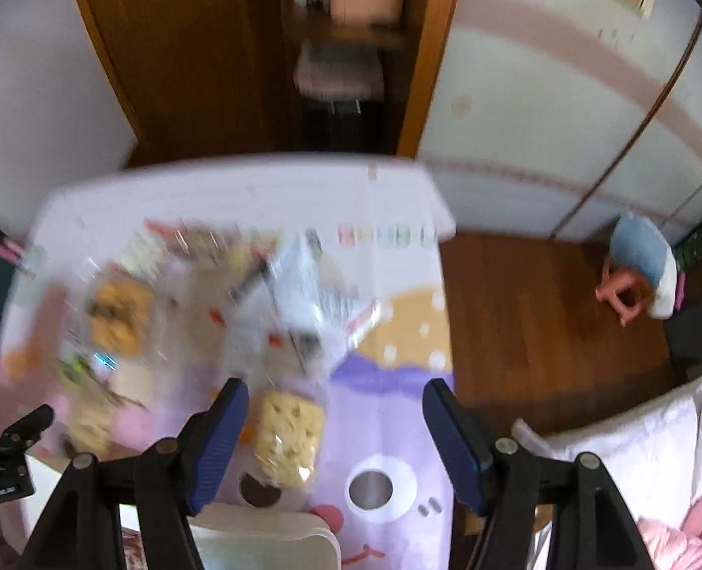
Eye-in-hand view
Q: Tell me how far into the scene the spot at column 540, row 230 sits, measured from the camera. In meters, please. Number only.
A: 1.153
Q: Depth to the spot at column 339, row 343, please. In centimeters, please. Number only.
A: 26.1
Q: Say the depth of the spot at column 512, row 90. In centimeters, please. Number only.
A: 59.4
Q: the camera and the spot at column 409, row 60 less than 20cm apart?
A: No
